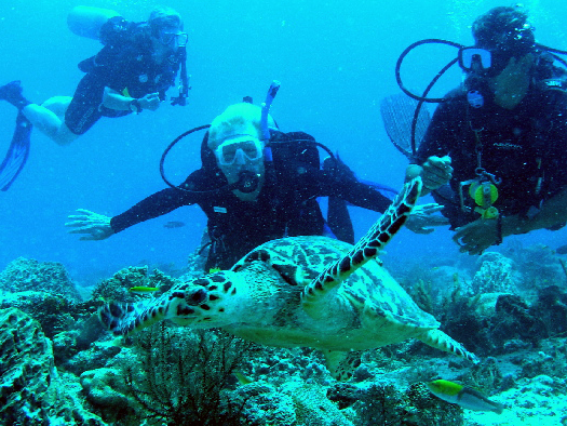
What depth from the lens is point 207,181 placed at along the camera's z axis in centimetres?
549

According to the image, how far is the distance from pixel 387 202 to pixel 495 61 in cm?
220

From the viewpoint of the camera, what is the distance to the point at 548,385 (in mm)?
3646

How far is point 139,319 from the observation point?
81.2 inches

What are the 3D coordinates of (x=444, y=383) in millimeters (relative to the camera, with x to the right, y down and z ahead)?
(1071, 1130, 2353)

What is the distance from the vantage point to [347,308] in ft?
8.25

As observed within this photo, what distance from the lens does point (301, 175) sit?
16.8 feet

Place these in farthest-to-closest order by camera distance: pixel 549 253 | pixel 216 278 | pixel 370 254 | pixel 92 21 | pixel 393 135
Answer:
pixel 549 253, pixel 92 21, pixel 393 135, pixel 216 278, pixel 370 254

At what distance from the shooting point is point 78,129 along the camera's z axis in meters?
9.50

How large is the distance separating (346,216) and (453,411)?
13.0 ft

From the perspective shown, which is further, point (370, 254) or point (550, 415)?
point (550, 415)

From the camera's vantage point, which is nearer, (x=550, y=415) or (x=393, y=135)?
(x=550, y=415)

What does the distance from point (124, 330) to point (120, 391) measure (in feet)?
2.76

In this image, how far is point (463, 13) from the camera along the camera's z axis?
210 ft

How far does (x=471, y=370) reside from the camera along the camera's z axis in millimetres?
3945

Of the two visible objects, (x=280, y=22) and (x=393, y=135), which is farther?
(x=280, y=22)

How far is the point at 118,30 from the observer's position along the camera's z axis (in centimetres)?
923

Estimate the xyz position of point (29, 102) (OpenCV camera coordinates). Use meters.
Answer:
(-7.39, -3.23, 10.45)

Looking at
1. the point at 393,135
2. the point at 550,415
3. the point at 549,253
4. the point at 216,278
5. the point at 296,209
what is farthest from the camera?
the point at 549,253

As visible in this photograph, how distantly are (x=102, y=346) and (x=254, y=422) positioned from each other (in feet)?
7.54

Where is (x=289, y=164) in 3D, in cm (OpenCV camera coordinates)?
(10, -71, 522)

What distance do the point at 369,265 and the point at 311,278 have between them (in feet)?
3.22

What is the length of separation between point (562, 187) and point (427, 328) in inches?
113
